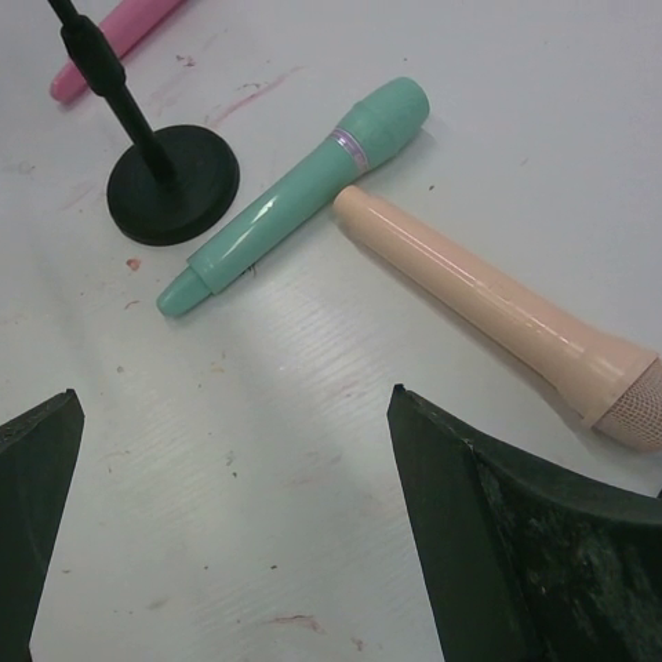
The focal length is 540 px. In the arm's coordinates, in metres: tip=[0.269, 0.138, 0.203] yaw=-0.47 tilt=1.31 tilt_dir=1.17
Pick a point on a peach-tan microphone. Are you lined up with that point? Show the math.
Peach-tan microphone: pixel (628, 396)
Where the gripper would land if it went straight down: (320, 500)
Error right in the picture ≈ 0.156 m
Error up in the picture ≈ 0.035 m
Picture right, in the arm's axes = (cos(yaw), sin(yaw)) = (cos(-0.47), sin(-0.47)) = (0.892, -0.453)
Picture up, in the arm's axes = (-sin(yaw), cos(yaw)) = (0.453, 0.892)
Move = error right × picture right + error up × picture up = 0.156 × (0.892, -0.453) + 0.035 × (0.453, 0.892) = (0.155, -0.039) m
New position = tip + move = (0.269, 0.138) + (0.155, -0.039) = (0.424, 0.099) m
Distance to move = √(0.155² + (-0.039)²) = 0.160 m
Lined up (within 0.02 m)? 0.160 ≥ 0.02, so no
